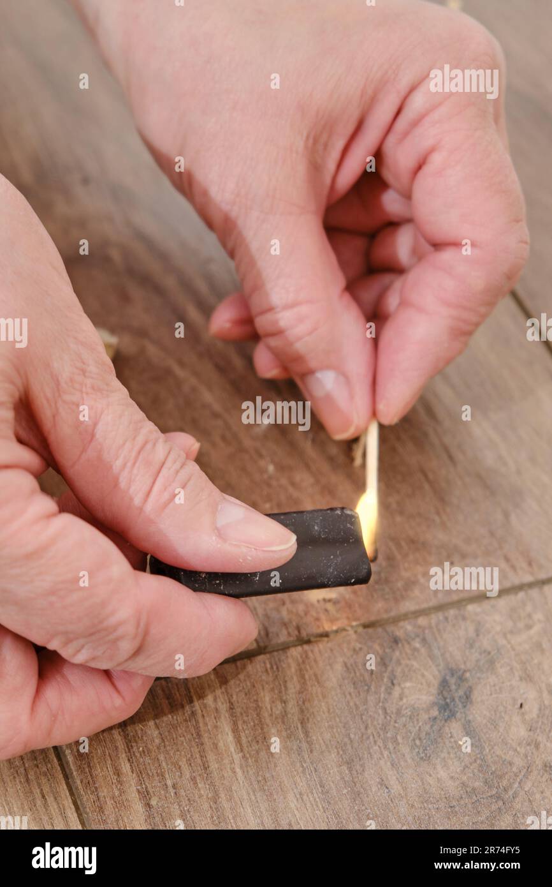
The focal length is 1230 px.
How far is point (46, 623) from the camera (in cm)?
22.0
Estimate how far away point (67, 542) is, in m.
0.214
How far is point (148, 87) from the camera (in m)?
0.296
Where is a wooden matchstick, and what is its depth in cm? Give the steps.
Pixel: (372, 475)
Endpoints: (372, 418), (374, 559)
Span in the image = √((374 - 372)² + (559 - 418)²) = 141 px
Actual span ≈ 3.3 cm
Distance from the camera = focal length × actual span / span in the image = 1230 × 3.3 / 141 = 28.8 cm
